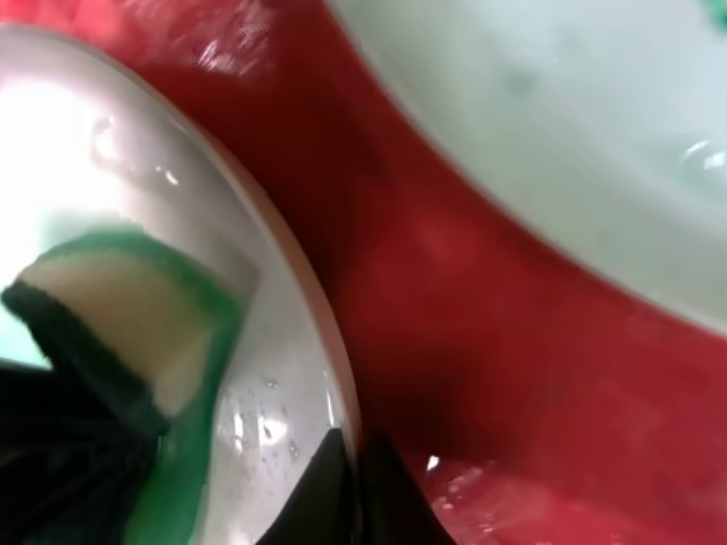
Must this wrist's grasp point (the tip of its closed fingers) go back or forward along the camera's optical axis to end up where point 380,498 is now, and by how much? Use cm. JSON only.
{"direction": "back", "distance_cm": 2.9}

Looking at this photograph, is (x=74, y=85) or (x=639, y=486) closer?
(x=639, y=486)

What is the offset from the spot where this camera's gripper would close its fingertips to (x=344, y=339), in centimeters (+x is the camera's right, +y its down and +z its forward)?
(-0.3, -2.0, 1.0)

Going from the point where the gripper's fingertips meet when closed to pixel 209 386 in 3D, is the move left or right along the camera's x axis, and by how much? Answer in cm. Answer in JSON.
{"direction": "left", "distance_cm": 3.4}

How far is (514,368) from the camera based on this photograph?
0.092 metres

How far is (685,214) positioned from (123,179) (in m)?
0.115

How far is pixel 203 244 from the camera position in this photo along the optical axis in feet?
0.363

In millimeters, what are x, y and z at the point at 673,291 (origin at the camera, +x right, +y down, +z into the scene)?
(49, 3, 78)

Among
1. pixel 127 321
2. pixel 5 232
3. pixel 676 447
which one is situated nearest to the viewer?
pixel 676 447

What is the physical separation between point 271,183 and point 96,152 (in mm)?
48

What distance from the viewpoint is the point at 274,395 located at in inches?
4.28

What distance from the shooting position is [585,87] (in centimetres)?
7.7

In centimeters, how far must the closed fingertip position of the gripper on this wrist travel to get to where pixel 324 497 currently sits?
3.0

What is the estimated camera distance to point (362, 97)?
94mm

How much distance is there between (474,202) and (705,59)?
3.9 cm

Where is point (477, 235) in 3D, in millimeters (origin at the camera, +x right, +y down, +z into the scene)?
(21, -7, 90)

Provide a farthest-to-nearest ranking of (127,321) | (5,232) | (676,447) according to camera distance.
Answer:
(5,232) → (127,321) → (676,447)

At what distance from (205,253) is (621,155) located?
3.33 inches

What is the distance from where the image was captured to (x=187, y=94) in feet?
0.364

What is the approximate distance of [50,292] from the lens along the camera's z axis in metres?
0.106

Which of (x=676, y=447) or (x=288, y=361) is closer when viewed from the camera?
(x=676, y=447)

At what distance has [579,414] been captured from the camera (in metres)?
0.089

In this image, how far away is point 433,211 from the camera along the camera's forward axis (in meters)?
0.093

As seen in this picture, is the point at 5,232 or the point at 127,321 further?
the point at 5,232

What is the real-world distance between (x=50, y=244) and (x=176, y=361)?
0.193 feet

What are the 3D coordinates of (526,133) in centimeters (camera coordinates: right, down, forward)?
(2.7, -2.3, 8.2)
